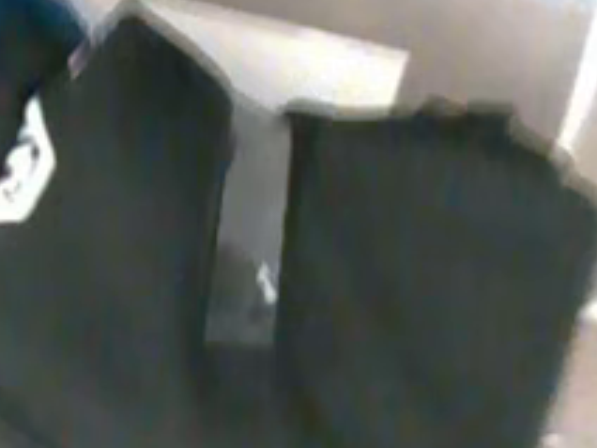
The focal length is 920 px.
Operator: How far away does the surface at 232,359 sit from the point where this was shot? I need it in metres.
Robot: 0.170m
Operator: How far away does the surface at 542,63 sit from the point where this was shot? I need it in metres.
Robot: 0.225m
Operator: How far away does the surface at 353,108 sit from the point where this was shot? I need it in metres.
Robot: 0.229m
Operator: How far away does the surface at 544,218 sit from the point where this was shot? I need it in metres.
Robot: 0.168m
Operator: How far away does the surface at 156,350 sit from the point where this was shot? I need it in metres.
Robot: 0.167m
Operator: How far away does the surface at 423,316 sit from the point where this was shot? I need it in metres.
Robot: 0.172m
